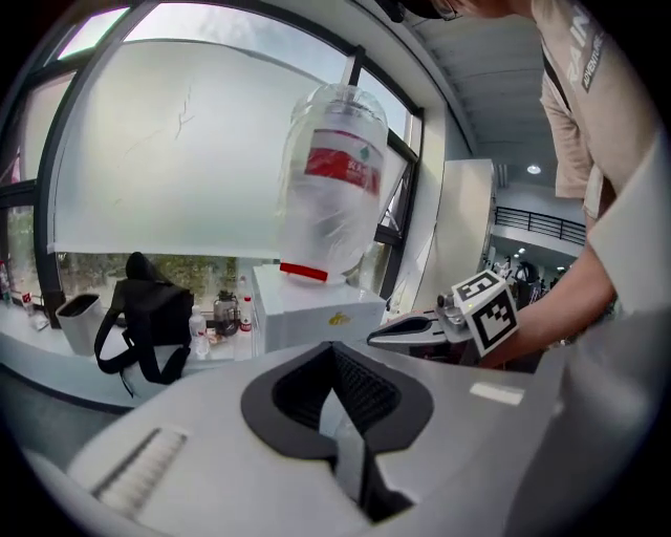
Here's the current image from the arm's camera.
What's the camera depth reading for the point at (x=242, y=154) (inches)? 25.4
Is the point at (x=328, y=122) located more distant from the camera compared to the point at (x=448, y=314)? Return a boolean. True
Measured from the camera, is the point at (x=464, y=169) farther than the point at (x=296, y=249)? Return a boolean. True
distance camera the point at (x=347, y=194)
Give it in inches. 11.2
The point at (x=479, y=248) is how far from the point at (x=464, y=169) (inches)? 26.6
